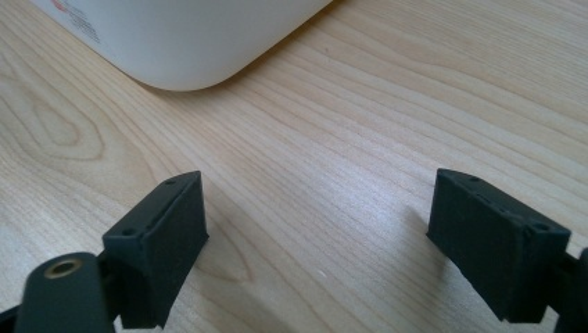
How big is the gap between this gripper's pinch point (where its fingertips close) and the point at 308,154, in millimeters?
15

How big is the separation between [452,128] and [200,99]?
11.2cm

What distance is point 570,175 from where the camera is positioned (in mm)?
118

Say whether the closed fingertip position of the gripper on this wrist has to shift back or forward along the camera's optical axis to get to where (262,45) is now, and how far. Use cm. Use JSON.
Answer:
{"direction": "forward", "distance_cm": 2.2}

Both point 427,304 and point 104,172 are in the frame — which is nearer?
point 427,304

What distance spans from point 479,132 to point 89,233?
15.8cm

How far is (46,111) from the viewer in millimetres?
133

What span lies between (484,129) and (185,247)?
127 millimetres

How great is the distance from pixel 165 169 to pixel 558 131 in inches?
6.51

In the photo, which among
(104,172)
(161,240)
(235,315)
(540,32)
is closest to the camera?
(161,240)

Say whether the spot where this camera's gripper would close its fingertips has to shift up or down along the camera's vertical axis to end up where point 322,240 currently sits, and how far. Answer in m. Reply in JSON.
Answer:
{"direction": "down", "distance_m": 0.020}

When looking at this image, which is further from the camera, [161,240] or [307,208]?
[307,208]

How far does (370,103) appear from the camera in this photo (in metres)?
0.14

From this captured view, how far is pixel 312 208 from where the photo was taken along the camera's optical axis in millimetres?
111

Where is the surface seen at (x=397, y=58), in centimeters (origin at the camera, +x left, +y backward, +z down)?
(-5.2, -14.9, -5.3)

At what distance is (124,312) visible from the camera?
0.203ft

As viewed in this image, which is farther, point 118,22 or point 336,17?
point 336,17

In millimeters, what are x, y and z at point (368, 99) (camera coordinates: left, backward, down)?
(-34, -137, -30)

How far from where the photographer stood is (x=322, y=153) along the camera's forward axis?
12.3 centimetres

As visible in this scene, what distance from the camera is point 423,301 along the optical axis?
9.6 centimetres

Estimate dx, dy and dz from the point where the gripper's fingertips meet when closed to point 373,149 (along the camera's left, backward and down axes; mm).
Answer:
(-24, -12, -14)

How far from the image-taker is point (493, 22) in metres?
0.16

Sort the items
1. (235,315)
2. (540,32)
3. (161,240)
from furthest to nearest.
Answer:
(540,32)
(235,315)
(161,240)

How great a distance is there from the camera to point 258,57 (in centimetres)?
14.8

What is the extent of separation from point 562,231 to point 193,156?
4.48 inches

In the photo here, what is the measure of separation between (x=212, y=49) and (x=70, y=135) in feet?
0.24

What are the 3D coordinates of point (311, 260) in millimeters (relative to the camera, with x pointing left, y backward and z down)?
(-6, -102, 32)
